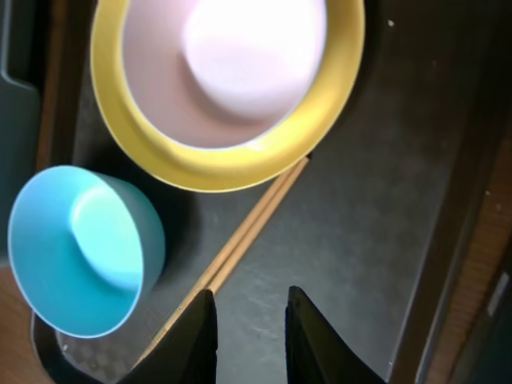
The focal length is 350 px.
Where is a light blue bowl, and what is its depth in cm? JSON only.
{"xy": [87, 231], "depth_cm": 28.5}
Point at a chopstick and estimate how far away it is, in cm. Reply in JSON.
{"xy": [227, 260], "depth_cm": 24.7}
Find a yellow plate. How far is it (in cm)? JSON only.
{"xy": [212, 170], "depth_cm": 23.7}
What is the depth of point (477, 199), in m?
0.192
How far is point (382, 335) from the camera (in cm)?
21.6
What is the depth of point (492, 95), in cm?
18.4
